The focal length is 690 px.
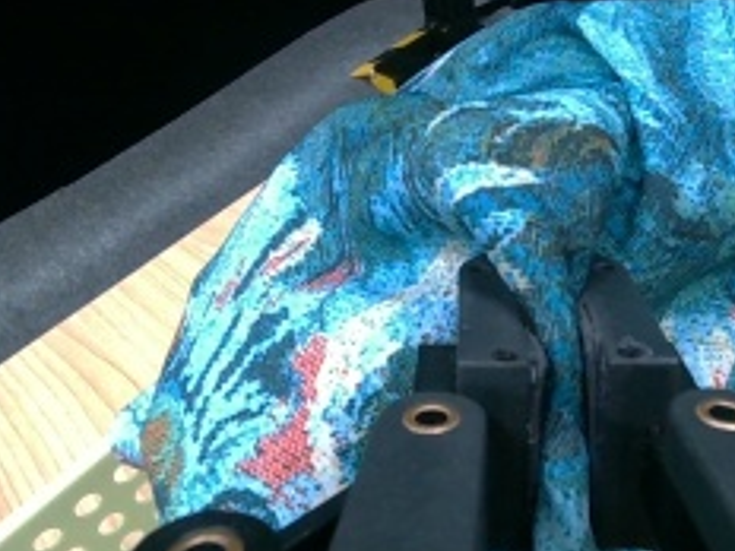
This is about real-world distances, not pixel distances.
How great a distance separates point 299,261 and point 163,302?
1.047 feet

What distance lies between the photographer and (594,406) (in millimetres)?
75

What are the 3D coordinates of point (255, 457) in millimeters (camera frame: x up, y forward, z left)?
(-24, 93, 14)

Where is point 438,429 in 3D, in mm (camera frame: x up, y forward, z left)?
(-15, 67, -7)

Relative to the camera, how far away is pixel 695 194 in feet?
0.315

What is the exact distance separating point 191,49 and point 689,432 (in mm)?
1561

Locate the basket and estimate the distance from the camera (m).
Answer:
[42,543], 0.248 m

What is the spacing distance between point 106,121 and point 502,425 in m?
1.506

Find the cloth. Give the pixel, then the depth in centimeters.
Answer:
(517, 194), 8.5 centimeters

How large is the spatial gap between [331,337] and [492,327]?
0.086ft

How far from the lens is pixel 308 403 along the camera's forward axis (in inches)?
3.67

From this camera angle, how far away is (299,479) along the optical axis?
9.0 centimetres

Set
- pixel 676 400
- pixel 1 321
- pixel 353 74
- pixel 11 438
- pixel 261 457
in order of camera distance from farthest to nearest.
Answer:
pixel 353 74, pixel 1 321, pixel 11 438, pixel 261 457, pixel 676 400

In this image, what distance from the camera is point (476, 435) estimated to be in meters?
0.065

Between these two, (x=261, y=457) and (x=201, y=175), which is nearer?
(x=261, y=457)

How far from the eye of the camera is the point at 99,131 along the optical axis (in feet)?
4.765

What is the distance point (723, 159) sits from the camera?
99 millimetres

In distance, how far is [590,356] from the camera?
7.8cm

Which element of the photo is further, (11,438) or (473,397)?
(11,438)
